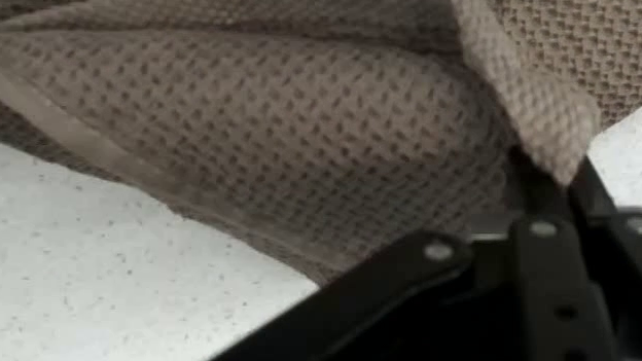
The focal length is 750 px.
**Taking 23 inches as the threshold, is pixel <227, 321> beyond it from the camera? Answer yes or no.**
no

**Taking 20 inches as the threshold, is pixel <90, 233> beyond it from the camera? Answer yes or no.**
no

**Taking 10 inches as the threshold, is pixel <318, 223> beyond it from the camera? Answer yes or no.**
no

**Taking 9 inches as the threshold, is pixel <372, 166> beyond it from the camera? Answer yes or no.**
no

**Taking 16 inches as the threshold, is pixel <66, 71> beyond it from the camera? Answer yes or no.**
no

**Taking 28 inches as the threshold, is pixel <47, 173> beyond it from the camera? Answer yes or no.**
no

